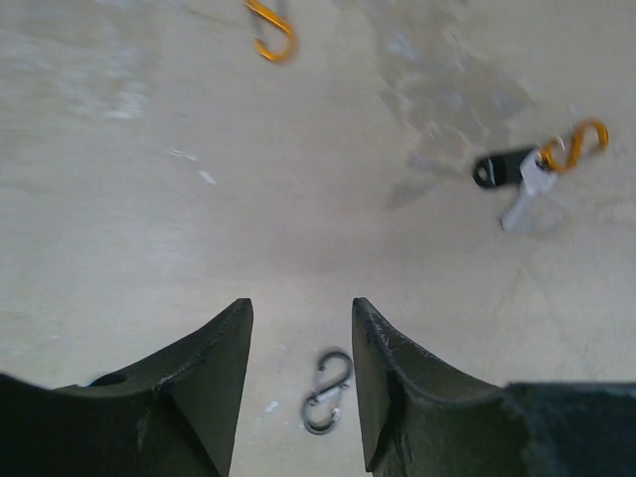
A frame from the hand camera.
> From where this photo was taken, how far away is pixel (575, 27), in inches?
9.7
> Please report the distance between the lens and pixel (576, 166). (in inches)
9.8
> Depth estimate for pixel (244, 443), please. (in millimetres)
231
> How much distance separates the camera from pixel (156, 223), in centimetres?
21.9
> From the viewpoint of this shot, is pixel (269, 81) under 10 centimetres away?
no
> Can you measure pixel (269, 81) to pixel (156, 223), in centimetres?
10.4
